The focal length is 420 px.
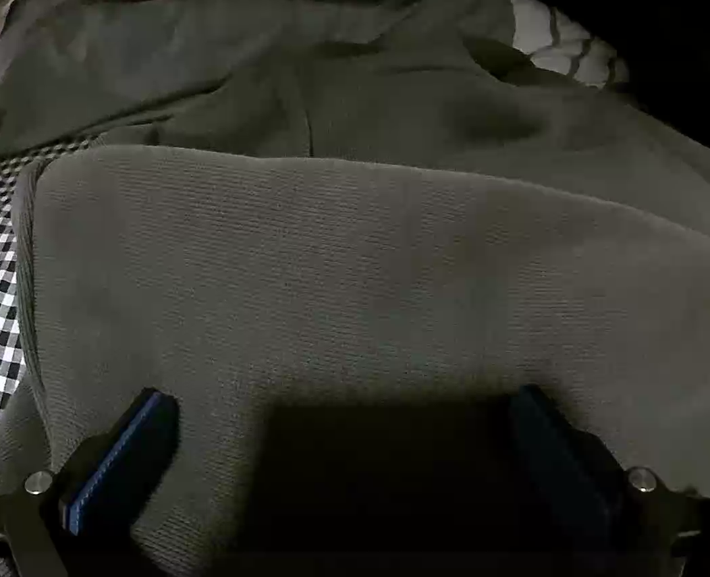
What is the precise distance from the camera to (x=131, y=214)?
109mm

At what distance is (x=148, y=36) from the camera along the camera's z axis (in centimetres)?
24.3

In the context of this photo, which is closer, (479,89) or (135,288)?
(135,288)

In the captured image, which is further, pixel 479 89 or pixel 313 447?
pixel 479 89

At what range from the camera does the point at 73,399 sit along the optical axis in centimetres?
9.9

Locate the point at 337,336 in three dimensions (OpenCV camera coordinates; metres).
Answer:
(-0.004, 0.013, 0.109)

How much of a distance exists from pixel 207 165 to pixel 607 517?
0.431 feet

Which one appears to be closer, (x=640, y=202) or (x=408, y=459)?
(x=408, y=459)

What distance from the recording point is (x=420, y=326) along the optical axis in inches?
4.33

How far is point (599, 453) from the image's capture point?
0.074 metres

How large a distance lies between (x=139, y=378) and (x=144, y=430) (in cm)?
2.2

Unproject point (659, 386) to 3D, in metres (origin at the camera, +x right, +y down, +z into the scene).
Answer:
(0.098, 0.031, 0.105)

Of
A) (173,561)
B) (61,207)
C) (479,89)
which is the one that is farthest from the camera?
(479,89)

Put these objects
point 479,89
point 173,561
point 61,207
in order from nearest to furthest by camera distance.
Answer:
point 173,561 < point 61,207 < point 479,89

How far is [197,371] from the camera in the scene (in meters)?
0.105

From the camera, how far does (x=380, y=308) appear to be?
0.362ft

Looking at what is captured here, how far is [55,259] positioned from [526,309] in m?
0.143

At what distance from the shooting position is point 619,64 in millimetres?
306

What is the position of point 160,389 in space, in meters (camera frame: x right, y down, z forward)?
(-0.053, 0.028, 0.103)

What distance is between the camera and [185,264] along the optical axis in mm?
110

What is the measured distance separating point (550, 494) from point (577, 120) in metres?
0.166

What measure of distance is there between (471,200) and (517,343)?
0.042 m

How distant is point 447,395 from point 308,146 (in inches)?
4.69
